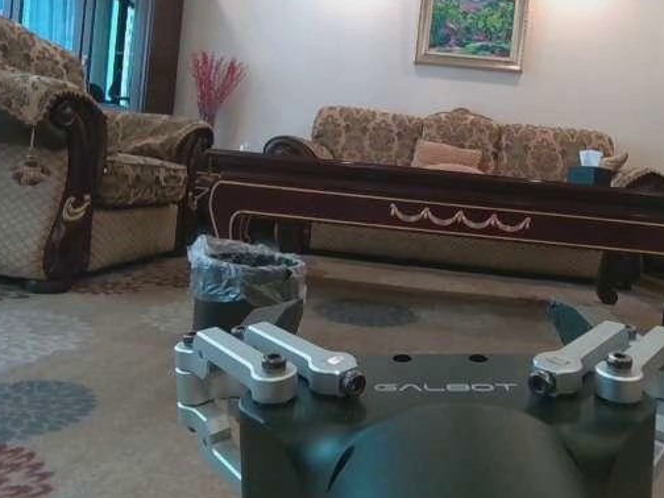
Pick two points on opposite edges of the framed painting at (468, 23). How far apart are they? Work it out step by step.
True size ≈ 76.6 cm
Edges: (421, 19), (525, 28)
Size in the image = √((525 − 421)² + (28 − 19)²) = 104 px
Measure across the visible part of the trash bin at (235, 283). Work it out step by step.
True size ≈ 23.2 cm
Edges: (190, 282), (305, 286)
Size in the image = √((305 − 190)² + (286 − 282)²) = 115 px
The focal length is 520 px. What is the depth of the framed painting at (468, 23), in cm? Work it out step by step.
Distance from the camera = focal length × true size ÷ size in the image = 520 × 76.6 ÷ 104 = 383.0 cm
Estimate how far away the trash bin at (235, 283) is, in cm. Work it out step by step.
Distance from the camera = focal length × true size ÷ size in the image = 520 × 23.2 ÷ 115 = 104.9 cm
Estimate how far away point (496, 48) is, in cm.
379.8
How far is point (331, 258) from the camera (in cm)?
287.1
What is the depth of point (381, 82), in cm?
384.9
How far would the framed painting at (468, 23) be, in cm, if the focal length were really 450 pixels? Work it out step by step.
Distance from the camera = focal length × true size ÷ size in the image = 450 × 76.6 ÷ 104 = 331.4 cm
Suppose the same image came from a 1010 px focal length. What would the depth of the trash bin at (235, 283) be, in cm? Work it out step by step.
Distance from the camera = focal length × true size ÷ size in the image = 1010 × 23.2 ÷ 115 = 203.8 cm
